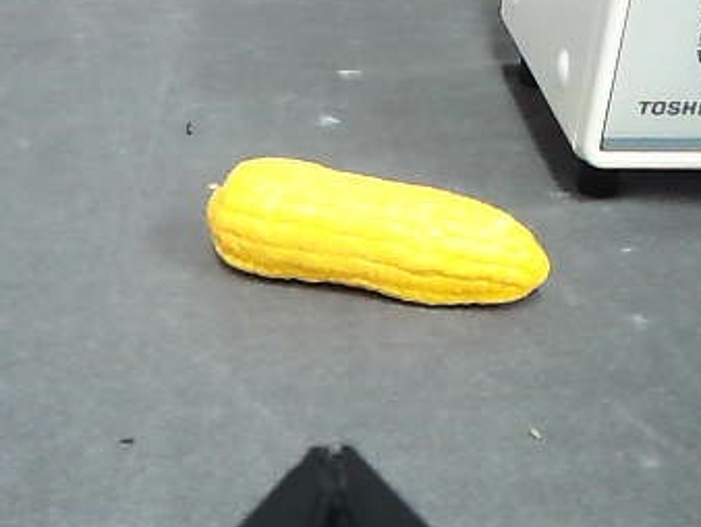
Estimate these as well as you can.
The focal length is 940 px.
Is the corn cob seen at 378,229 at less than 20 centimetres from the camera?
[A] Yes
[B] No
[B]
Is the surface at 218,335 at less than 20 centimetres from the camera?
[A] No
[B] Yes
[A]
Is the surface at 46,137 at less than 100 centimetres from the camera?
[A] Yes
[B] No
[A]
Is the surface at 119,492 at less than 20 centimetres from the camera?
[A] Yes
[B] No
[B]
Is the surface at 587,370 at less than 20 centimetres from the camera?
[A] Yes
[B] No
[B]
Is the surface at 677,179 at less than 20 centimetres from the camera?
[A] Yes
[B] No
[B]
